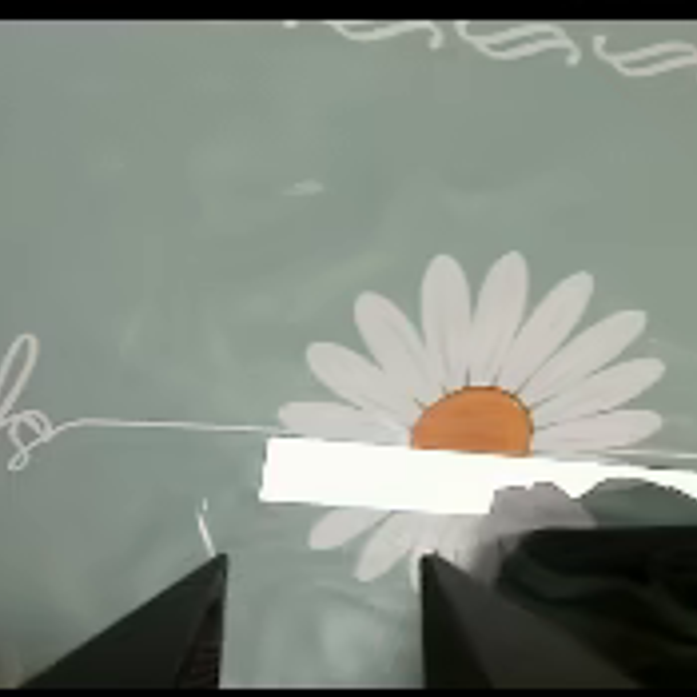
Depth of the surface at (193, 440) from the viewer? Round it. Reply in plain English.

Estimated at 28 cm.

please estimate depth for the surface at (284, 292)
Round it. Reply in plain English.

Looks like 26 cm.

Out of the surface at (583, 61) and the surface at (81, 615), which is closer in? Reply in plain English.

Pretty sure it's the surface at (583, 61).

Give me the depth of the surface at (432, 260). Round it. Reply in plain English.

I'd estimate 26 cm.

